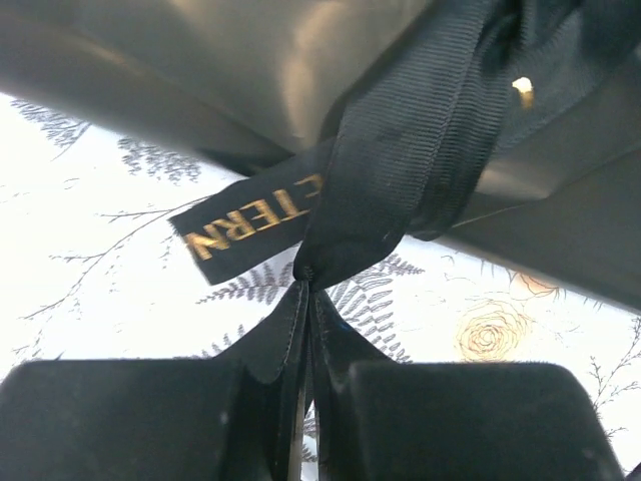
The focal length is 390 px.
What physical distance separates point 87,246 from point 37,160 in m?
0.04

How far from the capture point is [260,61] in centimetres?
9.4

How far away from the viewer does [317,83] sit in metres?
0.10

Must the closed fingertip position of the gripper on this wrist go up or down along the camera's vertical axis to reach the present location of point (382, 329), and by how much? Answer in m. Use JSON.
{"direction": "down", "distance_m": 0.019}

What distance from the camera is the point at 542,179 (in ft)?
0.35

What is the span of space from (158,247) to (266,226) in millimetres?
67

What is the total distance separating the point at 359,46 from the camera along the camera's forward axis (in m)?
0.10

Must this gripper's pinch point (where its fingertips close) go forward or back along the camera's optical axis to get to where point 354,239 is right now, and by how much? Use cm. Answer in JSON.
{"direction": "back", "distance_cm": 3.3}

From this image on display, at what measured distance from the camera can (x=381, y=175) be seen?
10.3cm

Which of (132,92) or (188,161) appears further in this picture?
(188,161)

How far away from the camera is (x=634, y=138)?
114 mm

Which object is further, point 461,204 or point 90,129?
point 90,129

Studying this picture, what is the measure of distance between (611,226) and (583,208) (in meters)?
0.01

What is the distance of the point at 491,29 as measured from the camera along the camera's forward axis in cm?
9.1

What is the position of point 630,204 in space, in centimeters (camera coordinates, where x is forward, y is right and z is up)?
(12.5, 10.2, 1.3)

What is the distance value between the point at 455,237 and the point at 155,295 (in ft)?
0.39

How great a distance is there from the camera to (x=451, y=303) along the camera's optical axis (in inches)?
6.73

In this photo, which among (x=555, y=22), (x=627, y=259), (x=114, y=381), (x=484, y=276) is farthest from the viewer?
(x=484, y=276)

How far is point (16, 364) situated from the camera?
0.554 ft

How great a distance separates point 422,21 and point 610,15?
0.05 m

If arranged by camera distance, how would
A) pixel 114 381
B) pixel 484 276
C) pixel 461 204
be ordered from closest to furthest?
1. pixel 114 381
2. pixel 461 204
3. pixel 484 276

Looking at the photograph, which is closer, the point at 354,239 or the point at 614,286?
the point at 354,239

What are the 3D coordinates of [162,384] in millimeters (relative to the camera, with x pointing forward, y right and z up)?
(33, -12, -12)

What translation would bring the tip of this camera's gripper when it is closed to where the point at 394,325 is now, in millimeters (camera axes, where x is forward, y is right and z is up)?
(23, 37, -17)

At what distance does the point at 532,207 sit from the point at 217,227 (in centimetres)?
9.5

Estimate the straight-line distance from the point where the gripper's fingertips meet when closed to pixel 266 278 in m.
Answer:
0.02

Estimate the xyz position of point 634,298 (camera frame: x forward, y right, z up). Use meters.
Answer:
(0.142, 0.118, -0.020)
